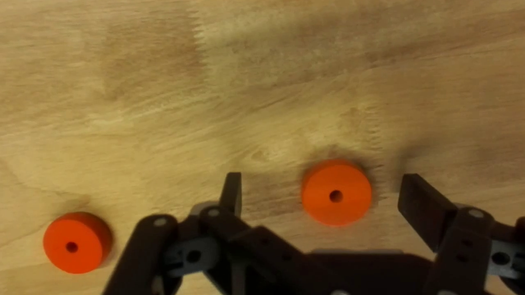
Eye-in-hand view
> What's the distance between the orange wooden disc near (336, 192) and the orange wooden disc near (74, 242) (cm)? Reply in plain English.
About 15.6 cm, straight-line.
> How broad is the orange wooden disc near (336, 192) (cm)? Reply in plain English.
I'd say 3.7 cm.
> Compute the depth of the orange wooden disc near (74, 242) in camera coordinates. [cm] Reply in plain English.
Maybe 17.9 cm.
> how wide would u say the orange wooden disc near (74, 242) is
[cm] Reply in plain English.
I'd estimate 3.9 cm.
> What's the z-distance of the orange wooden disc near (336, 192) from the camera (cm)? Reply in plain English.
Depth: 16.7 cm.
